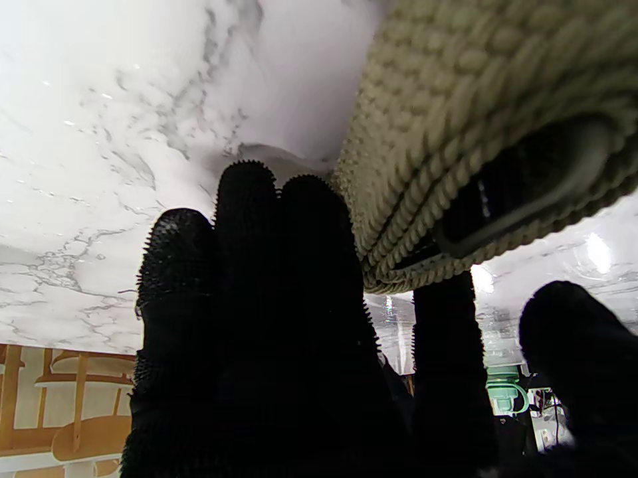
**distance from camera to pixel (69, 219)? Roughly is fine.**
Roughly 15cm.

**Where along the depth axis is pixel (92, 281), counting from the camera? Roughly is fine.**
Looks like 22cm.

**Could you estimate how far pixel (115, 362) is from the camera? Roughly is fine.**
Depth: 65cm.

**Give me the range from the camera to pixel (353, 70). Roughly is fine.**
About 9cm.

